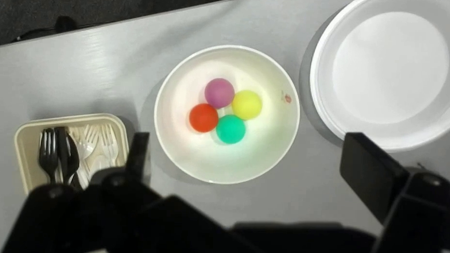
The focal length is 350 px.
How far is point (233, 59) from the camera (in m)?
0.464
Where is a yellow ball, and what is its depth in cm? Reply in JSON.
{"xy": [246, 101], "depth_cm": 46.7}
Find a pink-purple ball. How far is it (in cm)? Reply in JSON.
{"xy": [218, 89], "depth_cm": 47.0}
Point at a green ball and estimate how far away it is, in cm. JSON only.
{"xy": [231, 126], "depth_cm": 48.2}
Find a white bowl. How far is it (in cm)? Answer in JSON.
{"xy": [220, 163], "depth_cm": 49.4}
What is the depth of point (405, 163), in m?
0.518
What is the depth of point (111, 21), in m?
1.275
